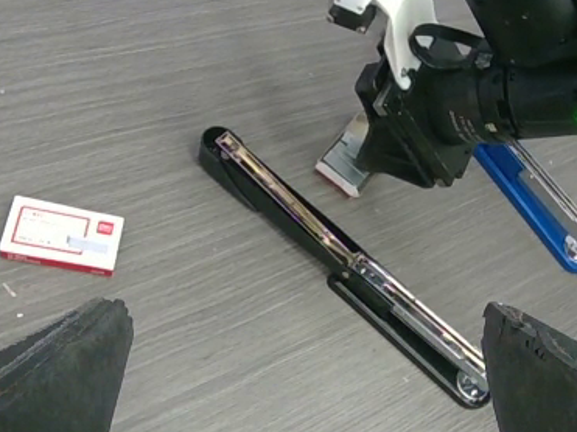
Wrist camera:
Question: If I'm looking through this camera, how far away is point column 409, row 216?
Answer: 503 millimetres

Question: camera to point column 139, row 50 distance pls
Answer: 485 millimetres

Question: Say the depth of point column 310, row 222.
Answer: 442 millimetres

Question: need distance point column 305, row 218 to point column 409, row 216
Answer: 107 millimetres

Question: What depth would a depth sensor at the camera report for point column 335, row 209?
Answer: 483 millimetres

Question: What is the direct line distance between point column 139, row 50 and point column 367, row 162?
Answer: 198 millimetres

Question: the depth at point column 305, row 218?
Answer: 442 millimetres

